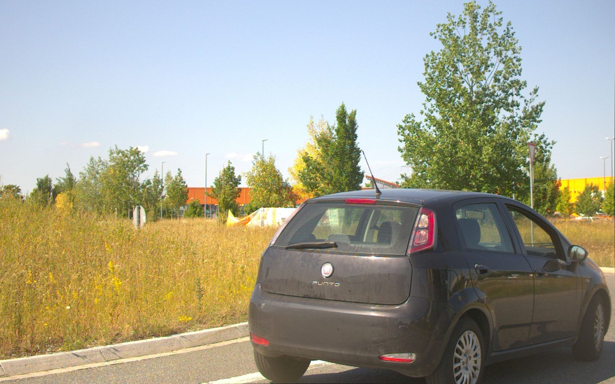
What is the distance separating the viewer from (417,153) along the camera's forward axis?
49760 mm

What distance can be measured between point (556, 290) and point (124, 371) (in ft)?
11.5

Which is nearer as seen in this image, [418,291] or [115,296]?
[418,291]

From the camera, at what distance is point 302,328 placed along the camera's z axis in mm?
7103

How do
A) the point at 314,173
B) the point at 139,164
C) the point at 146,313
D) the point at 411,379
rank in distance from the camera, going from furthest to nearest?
the point at 139,164, the point at 314,173, the point at 146,313, the point at 411,379

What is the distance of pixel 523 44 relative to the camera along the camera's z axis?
1924 inches

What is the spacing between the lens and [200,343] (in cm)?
1031

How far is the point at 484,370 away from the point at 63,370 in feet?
11.4

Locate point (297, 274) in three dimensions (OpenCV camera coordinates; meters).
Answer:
(-0.05, 0.56, 7.22)

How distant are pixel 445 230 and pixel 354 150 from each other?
160 feet

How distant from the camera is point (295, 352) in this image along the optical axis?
23.3 ft

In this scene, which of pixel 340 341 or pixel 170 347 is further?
pixel 170 347

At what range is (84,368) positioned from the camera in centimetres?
905

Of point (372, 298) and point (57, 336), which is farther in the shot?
point (57, 336)

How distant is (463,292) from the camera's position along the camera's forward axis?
7352mm

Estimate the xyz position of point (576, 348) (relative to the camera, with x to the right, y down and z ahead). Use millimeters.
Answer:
(2236, 1320, 9055)

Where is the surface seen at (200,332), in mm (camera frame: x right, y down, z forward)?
(-1031, 1413, 10816)

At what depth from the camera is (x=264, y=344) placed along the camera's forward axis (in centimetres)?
724

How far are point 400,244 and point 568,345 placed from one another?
2212 mm

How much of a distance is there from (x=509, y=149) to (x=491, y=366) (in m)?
41.7

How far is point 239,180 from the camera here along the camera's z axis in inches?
3063

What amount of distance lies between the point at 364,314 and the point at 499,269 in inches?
52.8

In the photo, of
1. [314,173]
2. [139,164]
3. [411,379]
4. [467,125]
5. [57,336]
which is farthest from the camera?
[139,164]
